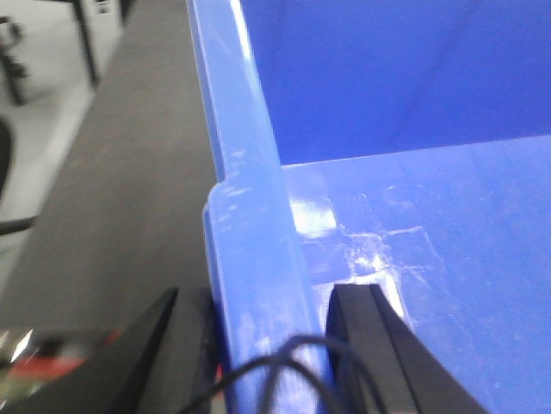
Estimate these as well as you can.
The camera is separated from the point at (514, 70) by 0.279 m.
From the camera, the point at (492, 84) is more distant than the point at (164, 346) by 0.206 m.
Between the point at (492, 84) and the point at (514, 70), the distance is 0.016 m.
